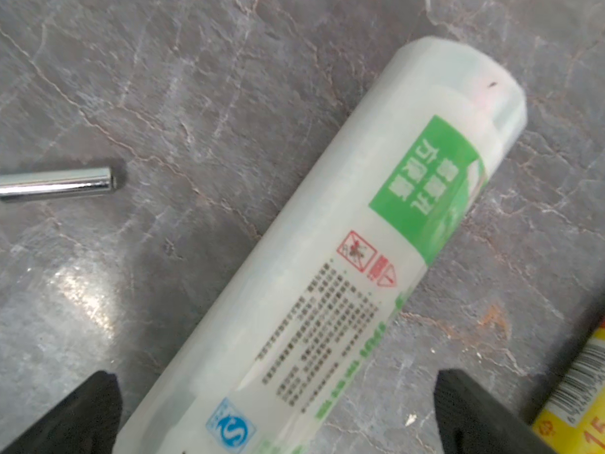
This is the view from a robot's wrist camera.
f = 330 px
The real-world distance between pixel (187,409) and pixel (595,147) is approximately 0.212 m.
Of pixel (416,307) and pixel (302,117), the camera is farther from pixel (416,307).
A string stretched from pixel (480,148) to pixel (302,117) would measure 0.064 m.
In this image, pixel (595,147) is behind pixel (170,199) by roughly 0.054 m.
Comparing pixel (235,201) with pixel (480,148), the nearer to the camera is pixel (480,148).
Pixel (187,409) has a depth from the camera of 0.090 m.
